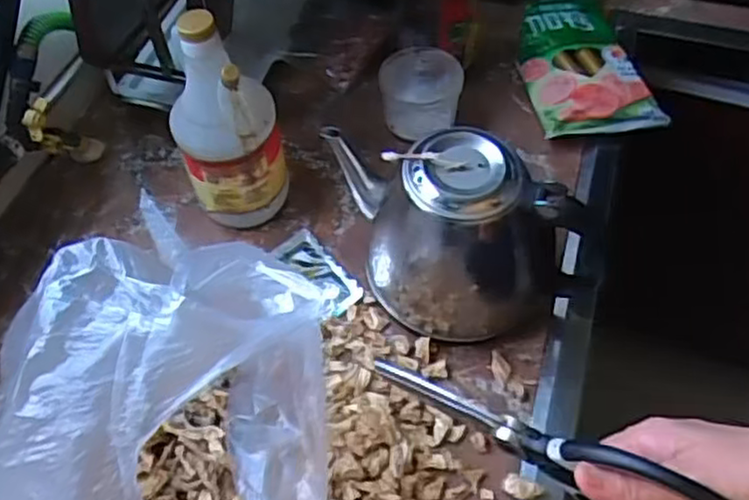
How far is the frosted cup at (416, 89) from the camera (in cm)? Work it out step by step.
Opposite edges: (419, 47), (419, 141)
Actual size ~ 9.4 cm
Size in the image = 141 - 47 = 94 px
Focal length ~ 680 px
Distance from the camera = focal length * actual size / size in the image = 680 * 9.4 / 94 = 68.0 cm
